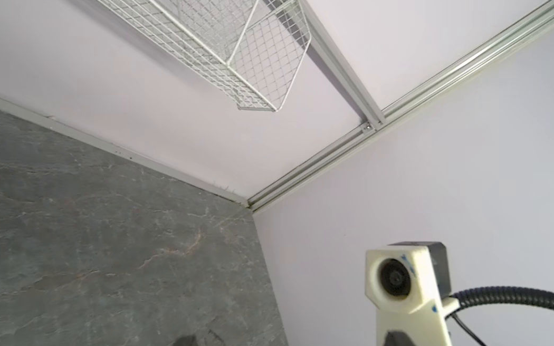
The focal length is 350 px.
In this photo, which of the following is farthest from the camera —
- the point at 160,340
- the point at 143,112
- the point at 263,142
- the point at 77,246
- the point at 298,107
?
the point at 263,142

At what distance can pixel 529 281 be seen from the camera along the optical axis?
64.6 cm

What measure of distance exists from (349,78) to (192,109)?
0.979 ft

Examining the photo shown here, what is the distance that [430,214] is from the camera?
0.755 meters

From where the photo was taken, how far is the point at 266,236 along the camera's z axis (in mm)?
922

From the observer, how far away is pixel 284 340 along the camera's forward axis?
77.3 cm

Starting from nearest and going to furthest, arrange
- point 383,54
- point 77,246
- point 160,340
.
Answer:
point 77,246 < point 160,340 < point 383,54

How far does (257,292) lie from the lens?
78.1 centimetres

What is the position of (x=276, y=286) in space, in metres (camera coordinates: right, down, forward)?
(0.000, 0.248, 0.859)

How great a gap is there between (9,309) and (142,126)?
1.097ft

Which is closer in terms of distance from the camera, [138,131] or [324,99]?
[138,131]

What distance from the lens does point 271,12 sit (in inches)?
19.69

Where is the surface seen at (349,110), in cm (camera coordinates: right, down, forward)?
(16.8, -13.6, 81.0)

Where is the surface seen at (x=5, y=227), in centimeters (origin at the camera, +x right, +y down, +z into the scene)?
(-30.9, 5.7, 41.7)

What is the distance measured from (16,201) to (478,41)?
856 millimetres

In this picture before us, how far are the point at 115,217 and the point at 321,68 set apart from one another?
43.1 cm

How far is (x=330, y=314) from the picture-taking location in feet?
2.589

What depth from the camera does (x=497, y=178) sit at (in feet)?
2.322

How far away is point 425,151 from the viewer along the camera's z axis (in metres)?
0.792

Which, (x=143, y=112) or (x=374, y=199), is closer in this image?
(x=143, y=112)

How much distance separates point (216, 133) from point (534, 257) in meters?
0.639

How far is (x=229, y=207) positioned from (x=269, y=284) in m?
0.191
